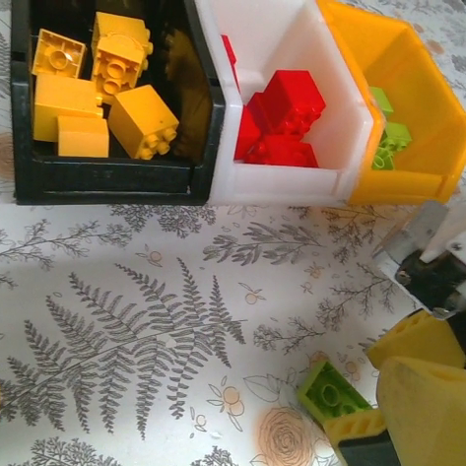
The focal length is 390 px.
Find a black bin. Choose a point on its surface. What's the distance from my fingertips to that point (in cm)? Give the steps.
Where the fingertips would meet: at (187, 377), depth ≈ 9.4 cm
Black bin: at (181, 71), depth ≈ 27.0 cm
Ahead = object depth - fingertip depth = 27.0 - 9.4 = 17.6 cm
Right of the fingertips ≈ 0.0 cm
Down from the fingertips ≈ -15.1 cm
Straight-line distance = √(ahead² + right² + down²) = √(17.6² + 0.0² + (-15.1)²) = 23.2 cm
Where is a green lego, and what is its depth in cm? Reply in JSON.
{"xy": [326, 393], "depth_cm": 24.7}
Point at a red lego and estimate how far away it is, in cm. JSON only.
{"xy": [276, 150], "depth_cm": 29.6}
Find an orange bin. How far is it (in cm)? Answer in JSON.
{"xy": [385, 54], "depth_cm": 38.5}
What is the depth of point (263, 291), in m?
0.275
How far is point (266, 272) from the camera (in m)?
0.284
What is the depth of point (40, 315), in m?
0.219
